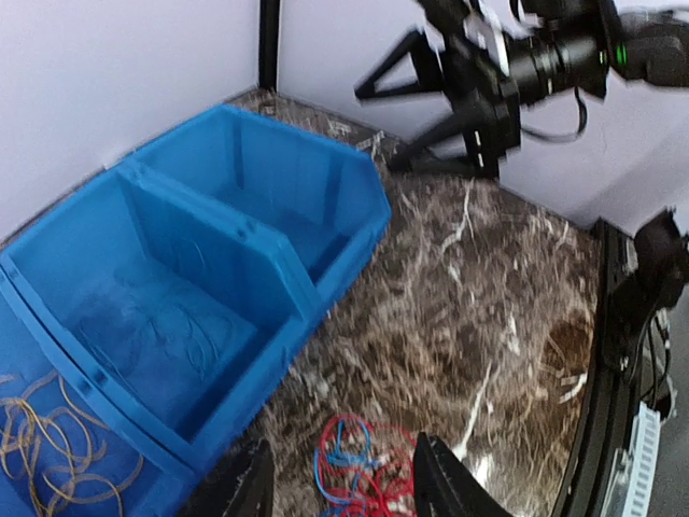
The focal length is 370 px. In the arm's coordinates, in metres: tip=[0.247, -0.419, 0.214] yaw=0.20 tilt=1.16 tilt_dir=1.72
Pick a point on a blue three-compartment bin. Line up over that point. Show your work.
Blue three-compartment bin: at (170, 288)
Going straight down, the gripper lands at: (312, 507)
Offset right in the picture ≈ -0.153 m
Offset up in the picture ≈ 0.197 m
Picture right, in the arm's axes = (cos(yaw), sin(yaw)) = (cos(0.20), sin(0.20)) = (0.980, 0.199)
Picture up, in the arm's axes = (-sin(yaw), cos(yaw)) = (-0.199, 0.980)
Move = offset right · picture right + offset up · picture up = -0.153 · (0.980, 0.199) + 0.197 · (-0.199, 0.980) = (-0.189, 0.163) m
Target = tip + move = (0.247, -0.419) + (-0.189, 0.163) = (0.058, -0.256) m
Distance to move = √((-0.189)² + 0.163²) = 0.250 m
Lined up to begin with (within 0.02 m)? 0.250 ≥ 0.02, so no
